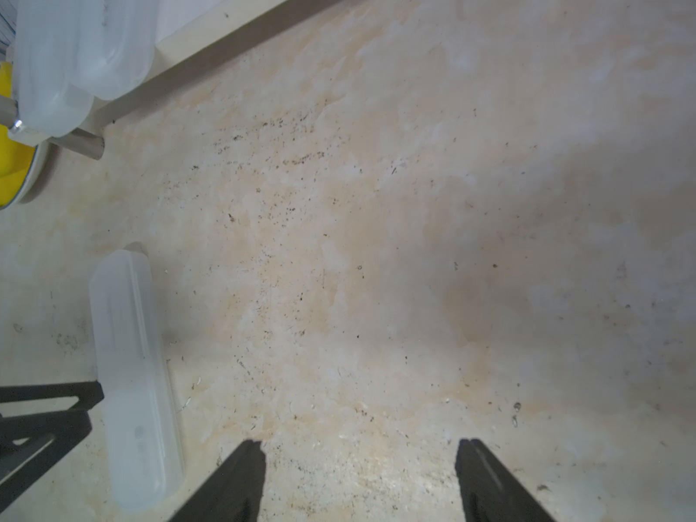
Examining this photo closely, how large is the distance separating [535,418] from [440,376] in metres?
0.048

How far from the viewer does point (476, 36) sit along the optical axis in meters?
0.172

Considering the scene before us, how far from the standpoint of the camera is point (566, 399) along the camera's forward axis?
0.437ft

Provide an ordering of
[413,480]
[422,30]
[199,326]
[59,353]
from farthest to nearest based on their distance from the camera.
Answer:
1. [59,353]
2. [199,326]
3. [422,30]
4. [413,480]

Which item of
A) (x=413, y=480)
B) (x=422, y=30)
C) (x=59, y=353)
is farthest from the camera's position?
(x=59, y=353)

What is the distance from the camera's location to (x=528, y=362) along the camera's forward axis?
0.142m

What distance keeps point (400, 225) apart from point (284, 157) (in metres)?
0.107

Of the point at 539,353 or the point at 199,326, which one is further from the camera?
the point at 199,326

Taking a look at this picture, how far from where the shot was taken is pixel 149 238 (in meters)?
0.294

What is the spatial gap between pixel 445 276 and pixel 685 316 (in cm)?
10.2

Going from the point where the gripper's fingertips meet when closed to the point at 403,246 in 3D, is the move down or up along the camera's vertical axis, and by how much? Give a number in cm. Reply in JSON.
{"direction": "up", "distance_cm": 6.2}

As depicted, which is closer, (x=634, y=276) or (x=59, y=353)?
(x=634, y=276)

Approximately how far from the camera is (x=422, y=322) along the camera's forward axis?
0.552ft

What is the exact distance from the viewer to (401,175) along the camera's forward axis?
0.602 ft

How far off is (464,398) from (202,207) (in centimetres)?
24.7

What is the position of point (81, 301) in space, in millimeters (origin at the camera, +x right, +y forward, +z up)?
(-297, 341, -43)

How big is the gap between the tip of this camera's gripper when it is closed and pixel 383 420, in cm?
8.8

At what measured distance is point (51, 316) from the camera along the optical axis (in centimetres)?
37.0

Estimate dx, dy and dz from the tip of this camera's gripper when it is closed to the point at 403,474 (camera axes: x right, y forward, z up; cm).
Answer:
(2.8, 7.0, -6.1)

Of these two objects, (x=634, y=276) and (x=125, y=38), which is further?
(x=125, y=38)

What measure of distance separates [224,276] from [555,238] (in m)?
0.229

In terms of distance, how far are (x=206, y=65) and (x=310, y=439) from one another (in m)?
0.309

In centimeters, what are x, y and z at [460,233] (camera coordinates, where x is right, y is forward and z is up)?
(6.4, 16.4, 1.4)

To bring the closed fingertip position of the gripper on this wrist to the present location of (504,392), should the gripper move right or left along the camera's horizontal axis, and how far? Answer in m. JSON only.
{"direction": "right", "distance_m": 0.076}

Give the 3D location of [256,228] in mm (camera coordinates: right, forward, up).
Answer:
(-70, 233, 23)

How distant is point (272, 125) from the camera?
23.7 centimetres

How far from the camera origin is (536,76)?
0.155 meters
